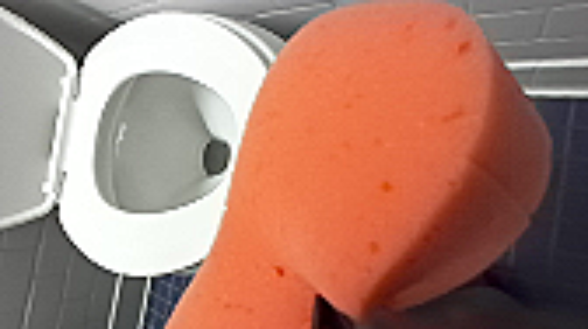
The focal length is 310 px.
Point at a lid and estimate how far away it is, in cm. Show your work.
Position in the image: (36, 64)
Edge pixels: (38, 33), (38, 215)
Apparent span = 215 - 33 = 182 px
True span ≈ 30.5 cm
Distance from the camera = focal length · true span / apparent span = 310 · 30.5 / 182 = 52.0 cm
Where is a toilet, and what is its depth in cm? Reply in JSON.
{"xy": [120, 127], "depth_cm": 55.0}
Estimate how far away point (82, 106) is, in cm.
52.2
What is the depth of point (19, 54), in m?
0.496
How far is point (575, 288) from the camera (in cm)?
48.0
